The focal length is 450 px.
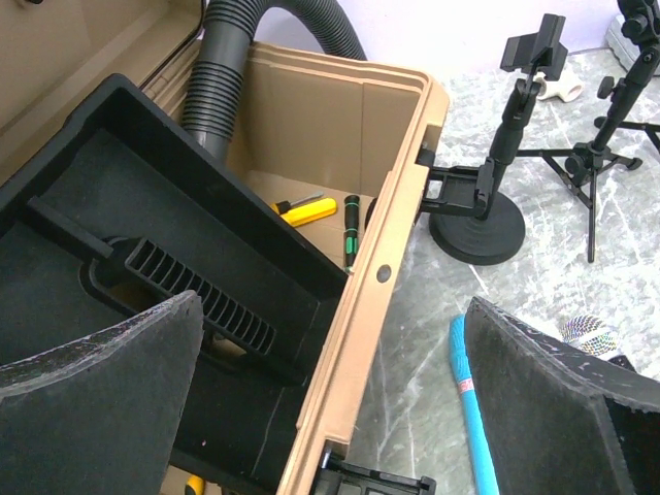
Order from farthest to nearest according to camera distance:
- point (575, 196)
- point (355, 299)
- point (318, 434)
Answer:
point (575, 196), point (355, 299), point (318, 434)

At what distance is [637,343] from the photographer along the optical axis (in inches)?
16.78

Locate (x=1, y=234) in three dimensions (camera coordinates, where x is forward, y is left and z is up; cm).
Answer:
(27.4, 19.7, 0.8)

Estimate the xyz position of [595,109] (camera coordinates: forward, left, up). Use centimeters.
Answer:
(64.0, -39.6, 20.5)

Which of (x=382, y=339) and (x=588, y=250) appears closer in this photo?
(x=382, y=339)

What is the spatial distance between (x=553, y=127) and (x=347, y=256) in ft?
1.240

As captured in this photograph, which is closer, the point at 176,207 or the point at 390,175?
the point at 390,175

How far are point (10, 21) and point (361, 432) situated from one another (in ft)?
1.237

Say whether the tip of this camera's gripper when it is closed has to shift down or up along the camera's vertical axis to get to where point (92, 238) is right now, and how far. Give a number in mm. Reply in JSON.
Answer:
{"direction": "up", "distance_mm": 24}

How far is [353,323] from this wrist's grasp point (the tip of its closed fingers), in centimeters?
11.6

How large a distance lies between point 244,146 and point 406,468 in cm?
38.0

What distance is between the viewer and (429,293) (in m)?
0.468

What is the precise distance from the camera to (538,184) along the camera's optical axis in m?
0.557

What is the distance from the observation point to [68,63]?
30.6 cm

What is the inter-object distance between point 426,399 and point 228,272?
0.697 ft

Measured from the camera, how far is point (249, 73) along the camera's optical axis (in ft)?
1.489

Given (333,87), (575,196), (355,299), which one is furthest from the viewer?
(575,196)

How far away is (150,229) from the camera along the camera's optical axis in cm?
35.0

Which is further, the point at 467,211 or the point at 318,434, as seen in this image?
the point at 467,211

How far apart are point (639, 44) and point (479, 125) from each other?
0.245 m

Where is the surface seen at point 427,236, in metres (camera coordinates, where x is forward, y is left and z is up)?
(0.512, -0.114, 0.013)

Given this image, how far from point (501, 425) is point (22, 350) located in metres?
0.282

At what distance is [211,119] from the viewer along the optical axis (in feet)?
1.291

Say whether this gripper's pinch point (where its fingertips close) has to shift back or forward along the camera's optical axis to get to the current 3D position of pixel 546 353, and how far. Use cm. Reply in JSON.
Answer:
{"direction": "back", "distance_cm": 5.7}

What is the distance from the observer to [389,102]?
42.5 cm

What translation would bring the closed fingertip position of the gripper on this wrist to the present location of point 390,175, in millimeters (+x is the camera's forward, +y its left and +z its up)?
(184, -44, 72)

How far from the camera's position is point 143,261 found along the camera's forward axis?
29.4cm
